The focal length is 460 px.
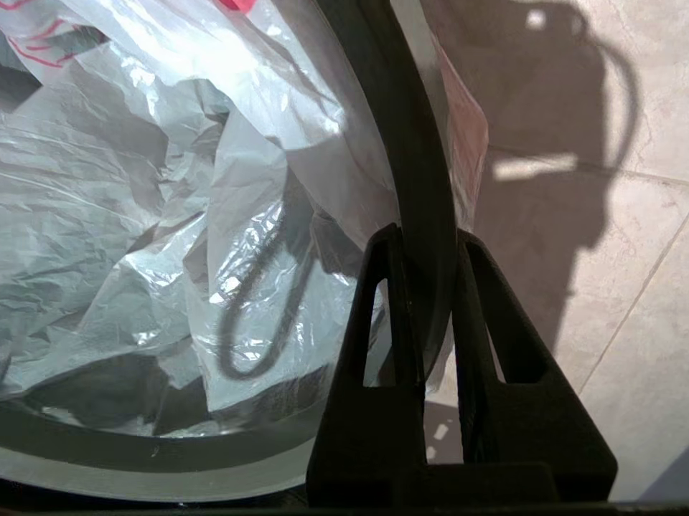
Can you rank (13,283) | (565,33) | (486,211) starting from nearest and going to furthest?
(13,283), (565,33), (486,211)

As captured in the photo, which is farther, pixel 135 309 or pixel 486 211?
pixel 486 211

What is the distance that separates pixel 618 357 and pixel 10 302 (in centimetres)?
54.5

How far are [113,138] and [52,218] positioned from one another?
40 millimetres

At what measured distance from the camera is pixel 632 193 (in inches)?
15.07

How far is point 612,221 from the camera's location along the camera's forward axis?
40.2cm

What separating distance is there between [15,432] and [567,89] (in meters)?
0.396

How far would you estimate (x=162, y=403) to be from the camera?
0.206 meters

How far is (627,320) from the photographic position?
1.524 feet

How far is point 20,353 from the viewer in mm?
202

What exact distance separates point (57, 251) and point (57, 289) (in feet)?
0.053

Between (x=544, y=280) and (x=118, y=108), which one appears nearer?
(x=118, y=108)

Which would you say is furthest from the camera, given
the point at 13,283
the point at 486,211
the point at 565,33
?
the point at 486,211

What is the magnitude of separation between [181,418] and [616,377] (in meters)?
0.505

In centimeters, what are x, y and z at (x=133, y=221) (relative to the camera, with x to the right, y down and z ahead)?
(-8.9, -1.5, 20.7)

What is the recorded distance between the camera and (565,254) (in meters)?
0.432

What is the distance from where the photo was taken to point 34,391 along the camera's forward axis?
0.679ft

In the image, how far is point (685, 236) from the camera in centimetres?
39.6

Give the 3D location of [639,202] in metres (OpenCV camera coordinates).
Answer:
(0.263, -0.050, 0.387)

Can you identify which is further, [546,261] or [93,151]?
[546,261]

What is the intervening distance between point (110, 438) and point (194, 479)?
0.046 metres

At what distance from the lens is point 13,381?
203 mm

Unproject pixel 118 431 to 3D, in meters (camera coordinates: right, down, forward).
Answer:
(-0.096, 0.074, 0.208)
